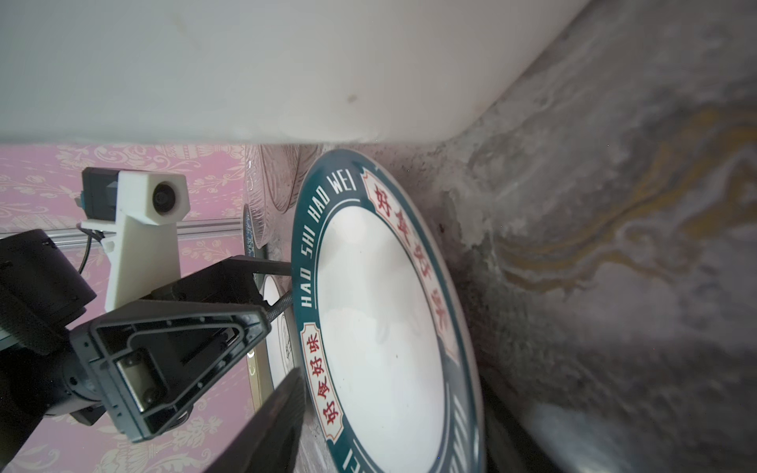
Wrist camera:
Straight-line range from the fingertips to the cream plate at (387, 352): 3.4cm.
